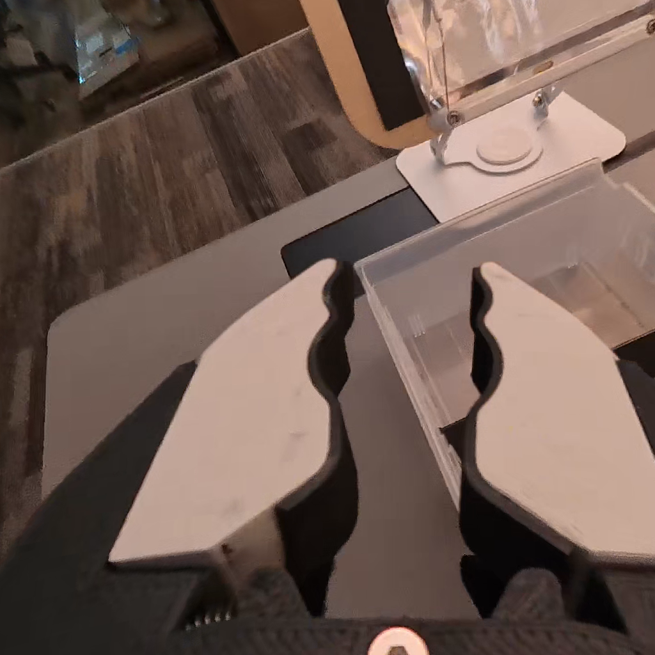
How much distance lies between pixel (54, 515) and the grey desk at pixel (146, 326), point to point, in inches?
~21.1 in
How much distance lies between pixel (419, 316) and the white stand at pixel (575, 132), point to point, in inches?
~11.8 in
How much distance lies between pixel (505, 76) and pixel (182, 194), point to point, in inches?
~72.7 in
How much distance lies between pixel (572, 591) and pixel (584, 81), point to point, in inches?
~26.9 in
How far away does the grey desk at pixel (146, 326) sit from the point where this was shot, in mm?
~592 mm
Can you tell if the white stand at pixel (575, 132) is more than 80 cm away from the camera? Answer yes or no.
no
